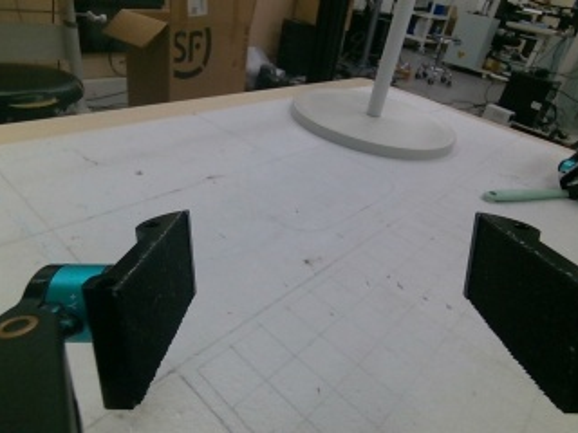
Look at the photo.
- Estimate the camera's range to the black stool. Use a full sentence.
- In this image, the depth of the black stool is roughly 941 mm.
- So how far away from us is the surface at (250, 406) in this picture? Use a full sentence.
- The surface at (250, 406) appears at a camera distance of 160 mm.
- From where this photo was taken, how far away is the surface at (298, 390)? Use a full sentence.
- Relative to the camera, the surface at (298, 390) sits at a depth of 170 mm.
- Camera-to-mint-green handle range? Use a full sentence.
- The mint-green handle has a depth from the camera of 389 mm.
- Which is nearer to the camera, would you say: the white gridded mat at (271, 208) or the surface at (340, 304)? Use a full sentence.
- The nearer to the camera, of the white gridded mat at (271, 208) and the surface at (340, 304), is the surface at (340, 304).
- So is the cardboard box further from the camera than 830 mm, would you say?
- Yes.
